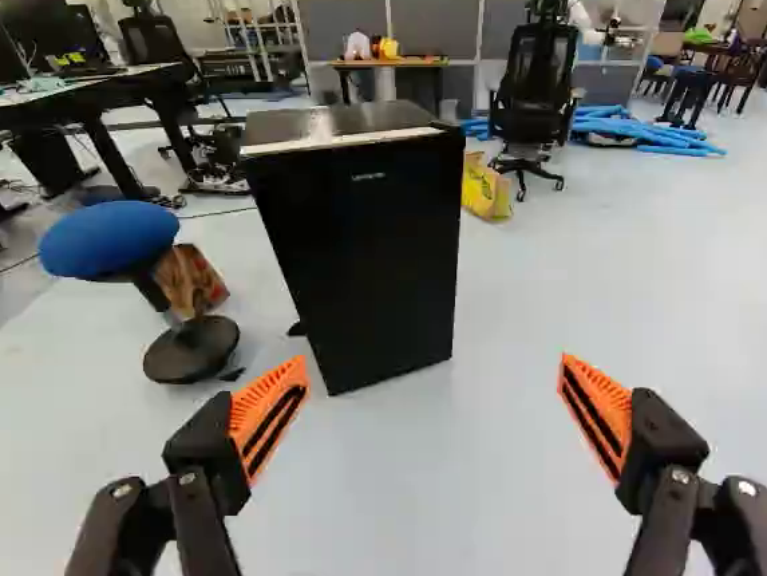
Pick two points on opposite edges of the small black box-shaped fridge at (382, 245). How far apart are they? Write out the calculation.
Real size ≈ 43.8 cm
Edge pixels: (275, 254), (458, 239)
Size in the image = sqrt((458 - 275)^2 + (254 - 239)^2) = 184 px
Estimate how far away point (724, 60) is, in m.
4.004
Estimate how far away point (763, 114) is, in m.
4.237
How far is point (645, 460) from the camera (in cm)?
11.0
